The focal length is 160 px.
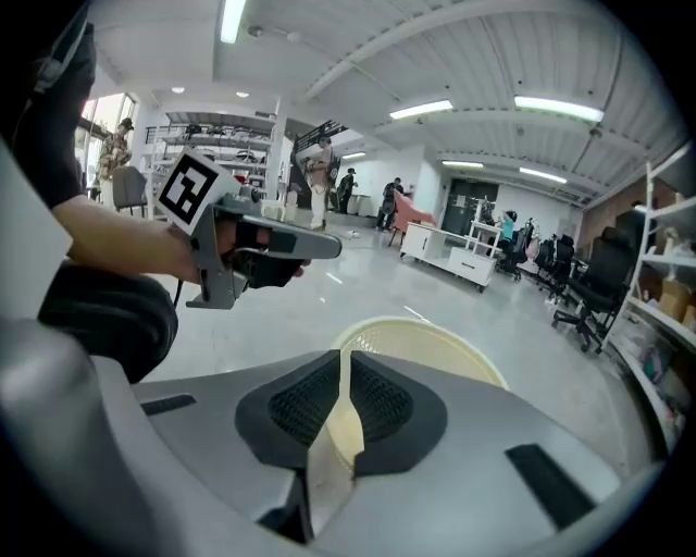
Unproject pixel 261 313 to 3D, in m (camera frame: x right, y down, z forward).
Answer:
(-0.337, 0.170, 0.611)

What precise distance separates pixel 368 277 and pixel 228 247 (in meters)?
1.079

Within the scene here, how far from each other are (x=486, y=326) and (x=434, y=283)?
603mm

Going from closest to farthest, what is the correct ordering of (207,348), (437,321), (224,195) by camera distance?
(224,195), (207,348), (437,321)

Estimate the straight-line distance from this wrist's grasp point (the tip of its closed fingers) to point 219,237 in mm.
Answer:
142

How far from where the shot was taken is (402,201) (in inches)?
88.43

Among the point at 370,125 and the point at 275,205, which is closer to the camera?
the point at 275,205

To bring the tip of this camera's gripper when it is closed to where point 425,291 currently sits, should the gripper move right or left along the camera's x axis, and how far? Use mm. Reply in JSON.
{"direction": "right", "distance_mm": 595}

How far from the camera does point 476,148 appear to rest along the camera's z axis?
10.108 feet

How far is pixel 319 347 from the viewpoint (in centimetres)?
51.1

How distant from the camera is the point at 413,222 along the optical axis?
1811 mm

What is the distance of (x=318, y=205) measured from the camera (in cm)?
247.0

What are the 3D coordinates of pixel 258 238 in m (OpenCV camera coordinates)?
(-0.081, -0.031, 0.142)

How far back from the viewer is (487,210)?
2383mm

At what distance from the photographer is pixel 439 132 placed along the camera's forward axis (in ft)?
9.893

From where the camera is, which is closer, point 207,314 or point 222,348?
point 222,348

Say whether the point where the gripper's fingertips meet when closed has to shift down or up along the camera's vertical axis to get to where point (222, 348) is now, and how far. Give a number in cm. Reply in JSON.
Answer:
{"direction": "down", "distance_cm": 18.6}

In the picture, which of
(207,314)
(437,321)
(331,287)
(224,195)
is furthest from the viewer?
(331,287)

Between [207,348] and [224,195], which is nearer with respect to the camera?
[224,195]

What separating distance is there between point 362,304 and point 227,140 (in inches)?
125.06

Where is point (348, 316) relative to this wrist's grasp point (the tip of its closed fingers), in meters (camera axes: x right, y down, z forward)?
(0.022, 0.143, 0.603)

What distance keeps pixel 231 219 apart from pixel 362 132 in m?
5.105

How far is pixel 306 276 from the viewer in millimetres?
1016

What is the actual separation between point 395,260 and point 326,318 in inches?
52.27

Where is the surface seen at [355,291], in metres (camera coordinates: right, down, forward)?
(0.059, 0.112, 0.949)

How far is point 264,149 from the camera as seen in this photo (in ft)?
8.205

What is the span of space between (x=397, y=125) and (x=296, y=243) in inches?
190.67
